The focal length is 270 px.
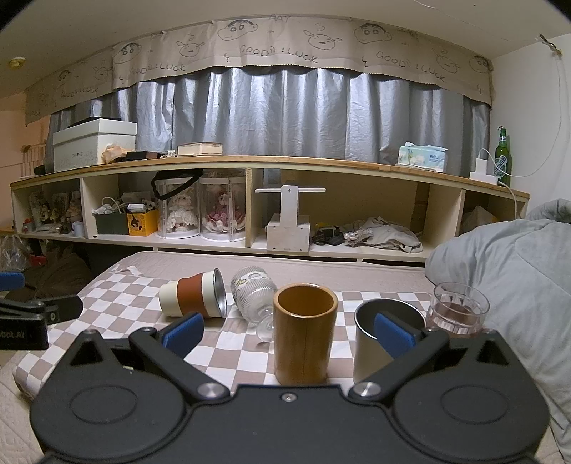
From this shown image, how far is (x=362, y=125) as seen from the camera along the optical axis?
96.9cm

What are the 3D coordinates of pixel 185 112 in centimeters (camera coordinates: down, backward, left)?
(-60.3, -100.6, 47.6)

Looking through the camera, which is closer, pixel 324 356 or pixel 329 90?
pixel 324 356

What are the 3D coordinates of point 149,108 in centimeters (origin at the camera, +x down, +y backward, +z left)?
(-63.1, -95.7, 64.3)

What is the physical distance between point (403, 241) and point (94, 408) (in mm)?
929

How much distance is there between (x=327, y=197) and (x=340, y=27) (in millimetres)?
750

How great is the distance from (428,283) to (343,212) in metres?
0.445

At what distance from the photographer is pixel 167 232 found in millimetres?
888

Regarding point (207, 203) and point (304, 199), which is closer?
point (207, 203)

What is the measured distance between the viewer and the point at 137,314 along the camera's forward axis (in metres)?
0.408

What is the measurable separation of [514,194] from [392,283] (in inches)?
24.23

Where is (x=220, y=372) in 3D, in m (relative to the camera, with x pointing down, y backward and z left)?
(0.164, -0.316, 0.095)

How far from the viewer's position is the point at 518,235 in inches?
19.54

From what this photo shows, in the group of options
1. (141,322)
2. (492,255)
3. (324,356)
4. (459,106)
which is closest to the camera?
(324,356)

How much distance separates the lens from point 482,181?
0.763 metres

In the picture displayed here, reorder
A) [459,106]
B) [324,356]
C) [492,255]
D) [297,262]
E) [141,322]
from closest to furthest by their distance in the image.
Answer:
[324,356] → [141,322] → [492,255] → [297,262] → [459,106]

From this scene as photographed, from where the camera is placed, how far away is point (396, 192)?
3.273 ft

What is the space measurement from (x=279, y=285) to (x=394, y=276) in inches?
13.27

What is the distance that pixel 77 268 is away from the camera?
758 millimetres

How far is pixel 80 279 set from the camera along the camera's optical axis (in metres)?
0.690

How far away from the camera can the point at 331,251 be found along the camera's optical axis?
832 millimetres

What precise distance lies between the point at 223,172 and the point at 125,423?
2.844ft
